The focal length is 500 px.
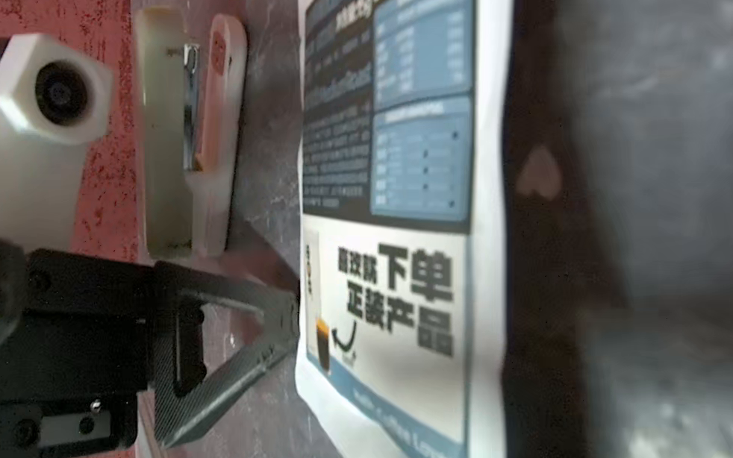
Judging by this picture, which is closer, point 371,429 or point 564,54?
point 564,54

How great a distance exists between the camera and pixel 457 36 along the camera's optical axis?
87mm

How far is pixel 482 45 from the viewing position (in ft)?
0.269

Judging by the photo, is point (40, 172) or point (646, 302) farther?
point (40, 172)

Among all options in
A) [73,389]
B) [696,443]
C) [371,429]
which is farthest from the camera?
[73,389]

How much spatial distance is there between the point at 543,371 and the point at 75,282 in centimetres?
16.0

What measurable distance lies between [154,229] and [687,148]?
20.5 centimetres

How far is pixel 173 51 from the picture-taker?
0.614 feet

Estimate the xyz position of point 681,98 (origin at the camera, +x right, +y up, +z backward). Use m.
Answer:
(0.040, 0.016, -0.066)

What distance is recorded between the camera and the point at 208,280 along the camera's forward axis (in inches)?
7.28

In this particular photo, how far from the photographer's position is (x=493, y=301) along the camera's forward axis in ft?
0.270

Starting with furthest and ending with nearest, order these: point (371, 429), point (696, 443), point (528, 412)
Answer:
point (371, 429)
point (528, 412)
point (696, 443)

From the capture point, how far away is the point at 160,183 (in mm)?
210

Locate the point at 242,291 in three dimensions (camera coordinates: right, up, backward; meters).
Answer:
(-0.045, -0.020, -0.176)

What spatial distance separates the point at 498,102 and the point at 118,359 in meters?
0.174

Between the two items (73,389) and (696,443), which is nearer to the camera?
(696,443)

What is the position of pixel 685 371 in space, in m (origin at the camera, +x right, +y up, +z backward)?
(0.041, -0.017, -0.068)

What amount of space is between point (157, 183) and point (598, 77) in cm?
18.3

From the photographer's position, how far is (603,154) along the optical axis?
76 mm

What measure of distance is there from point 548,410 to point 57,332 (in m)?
0.163

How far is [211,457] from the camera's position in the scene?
290 mm

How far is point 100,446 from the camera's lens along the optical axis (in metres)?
0.186
